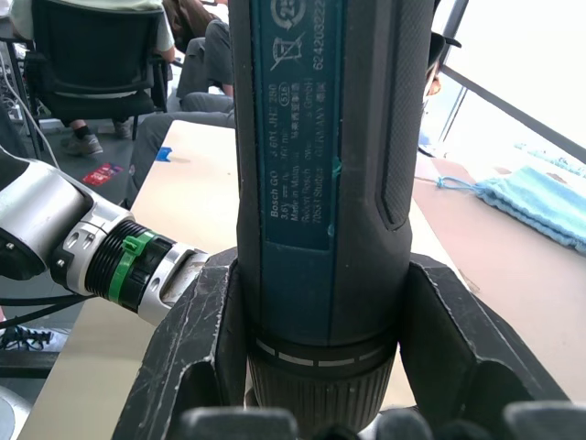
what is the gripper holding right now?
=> a bosch go electric screwdriver
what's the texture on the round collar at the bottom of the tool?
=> vertical ridges
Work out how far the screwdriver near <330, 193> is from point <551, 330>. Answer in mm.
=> 431mm
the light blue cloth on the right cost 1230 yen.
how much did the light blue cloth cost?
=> 1230 yen
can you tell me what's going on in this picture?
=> a robot gripper is holding a dark bosch tool upright over a light tabletop, with another robot arm to the left, a light blue cloth to the right and people sitting in the background.
